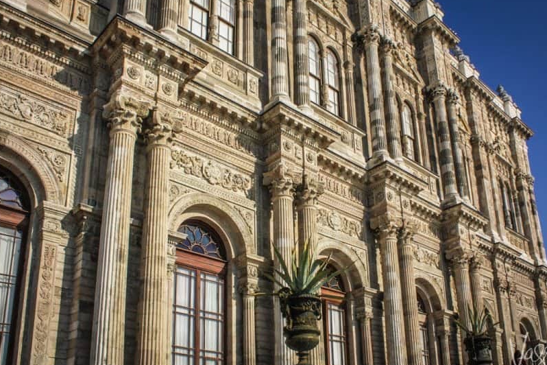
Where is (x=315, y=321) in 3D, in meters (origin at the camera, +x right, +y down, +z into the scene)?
(0.72, 2.36, 10.35)

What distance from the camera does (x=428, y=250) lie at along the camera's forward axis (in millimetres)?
21367

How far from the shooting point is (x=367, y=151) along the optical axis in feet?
66.8

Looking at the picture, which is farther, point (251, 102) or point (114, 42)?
point (251, 102)

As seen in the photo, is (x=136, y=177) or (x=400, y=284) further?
(x=400, y=284)

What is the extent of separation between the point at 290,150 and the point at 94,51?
18.4ft

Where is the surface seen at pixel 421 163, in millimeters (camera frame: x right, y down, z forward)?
(5735, -728, 23369)

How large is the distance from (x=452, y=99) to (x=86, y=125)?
57.1 ft

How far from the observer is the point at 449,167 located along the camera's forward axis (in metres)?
24.1

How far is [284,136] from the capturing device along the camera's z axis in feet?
52.6

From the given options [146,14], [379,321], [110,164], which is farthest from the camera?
[379,321]

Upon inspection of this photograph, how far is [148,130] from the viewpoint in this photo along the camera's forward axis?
518 inches

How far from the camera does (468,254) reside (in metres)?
22.1

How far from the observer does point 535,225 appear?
31.3m

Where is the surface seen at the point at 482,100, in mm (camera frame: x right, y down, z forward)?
(10425, -4090, 30098)

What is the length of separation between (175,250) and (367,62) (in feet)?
37.6

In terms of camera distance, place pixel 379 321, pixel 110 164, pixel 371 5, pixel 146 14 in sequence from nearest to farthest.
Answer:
pixel 110 164
pixel 146 14
pixel 379 321
pixel 371 5

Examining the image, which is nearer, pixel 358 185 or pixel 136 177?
pixel 136 177

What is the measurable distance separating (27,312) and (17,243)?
4.48 feet

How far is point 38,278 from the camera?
36.6 feet

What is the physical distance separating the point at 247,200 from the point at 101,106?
441 centimetres

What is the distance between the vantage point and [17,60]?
39.8ft

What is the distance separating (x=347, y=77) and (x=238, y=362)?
1121 centimetres
